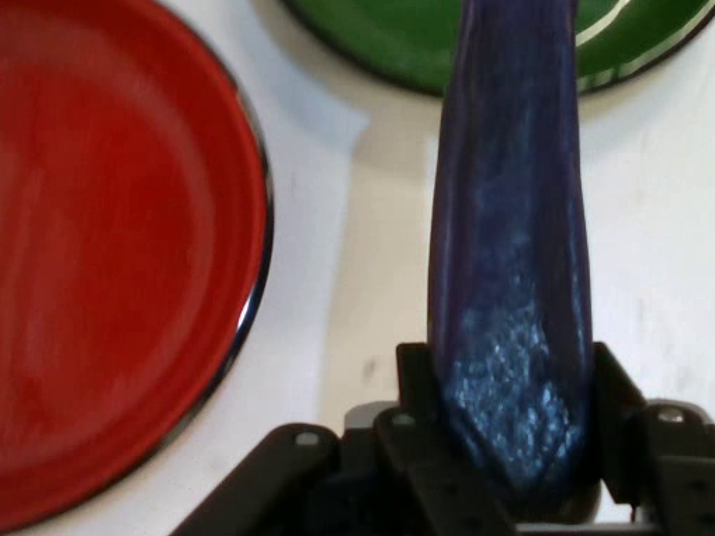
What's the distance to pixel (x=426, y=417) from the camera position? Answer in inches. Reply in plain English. Maybe 5.5 inches.
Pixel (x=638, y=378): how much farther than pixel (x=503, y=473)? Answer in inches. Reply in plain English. I'd say 7.4 inches.
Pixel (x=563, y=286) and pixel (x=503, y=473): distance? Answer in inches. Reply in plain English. It comes to 1.5 inches.
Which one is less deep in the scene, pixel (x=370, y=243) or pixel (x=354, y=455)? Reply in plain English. Pixel (x=354, y=455), by the look of it.
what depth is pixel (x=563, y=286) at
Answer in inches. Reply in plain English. 6.5 inches, roughly.
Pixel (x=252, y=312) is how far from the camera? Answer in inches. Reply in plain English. Its depth is about 12.7 inches.
